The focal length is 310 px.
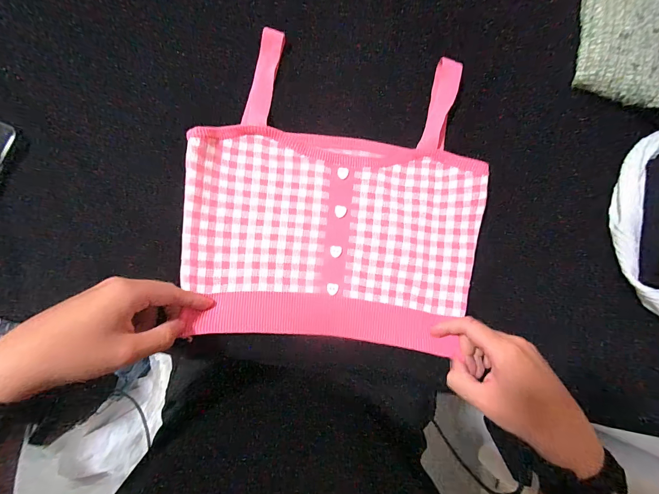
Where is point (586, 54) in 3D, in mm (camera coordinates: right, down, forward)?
(316, -237, 381)

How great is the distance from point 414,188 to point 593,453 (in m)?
0.289

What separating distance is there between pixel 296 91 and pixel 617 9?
474 millimetres

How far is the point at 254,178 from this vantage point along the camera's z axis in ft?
1.139

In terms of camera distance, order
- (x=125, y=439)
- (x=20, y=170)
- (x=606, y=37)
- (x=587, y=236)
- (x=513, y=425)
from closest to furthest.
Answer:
1. (x=513, y=425)
2. (x=20, y=170)
3. (x=606, y=37)
4. (x=587, y=236)
5. (x=125, y=439)

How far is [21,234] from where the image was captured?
0.350 meters

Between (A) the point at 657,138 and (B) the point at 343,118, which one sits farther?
(B) the point at 343,118

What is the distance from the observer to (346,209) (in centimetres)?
35.0

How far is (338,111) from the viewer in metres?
0.646

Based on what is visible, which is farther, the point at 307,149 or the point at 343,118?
the point at 343,118

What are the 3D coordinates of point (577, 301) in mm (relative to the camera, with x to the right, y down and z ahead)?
(366, 80, 459)

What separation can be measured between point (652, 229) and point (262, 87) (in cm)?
47.3

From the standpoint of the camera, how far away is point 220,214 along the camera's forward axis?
33.5cm

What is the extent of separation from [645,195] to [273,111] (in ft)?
1.919

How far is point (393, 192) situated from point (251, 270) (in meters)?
0.181

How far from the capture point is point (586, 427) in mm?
274

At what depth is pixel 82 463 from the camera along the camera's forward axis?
1.963 ft

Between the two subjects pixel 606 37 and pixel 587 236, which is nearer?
pixel 606 37

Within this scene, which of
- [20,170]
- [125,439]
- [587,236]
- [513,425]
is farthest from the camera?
[125,439]

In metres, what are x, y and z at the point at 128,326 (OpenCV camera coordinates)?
(-0.164, 0.064, 0.253)

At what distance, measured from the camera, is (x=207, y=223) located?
33.0 centimetres

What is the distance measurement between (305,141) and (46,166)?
0.302 metres

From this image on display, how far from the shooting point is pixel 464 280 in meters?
0.345
